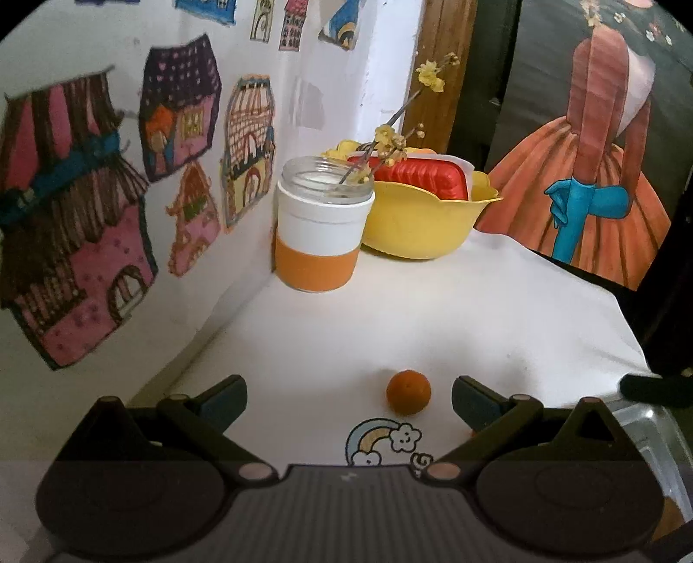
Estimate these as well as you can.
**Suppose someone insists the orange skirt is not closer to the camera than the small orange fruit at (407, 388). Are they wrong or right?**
Right

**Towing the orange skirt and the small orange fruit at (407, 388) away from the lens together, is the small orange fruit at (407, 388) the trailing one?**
Yes

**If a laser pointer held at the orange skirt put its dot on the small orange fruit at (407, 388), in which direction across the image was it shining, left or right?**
Left

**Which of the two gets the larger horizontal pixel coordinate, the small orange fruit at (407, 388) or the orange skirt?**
The orange skirt

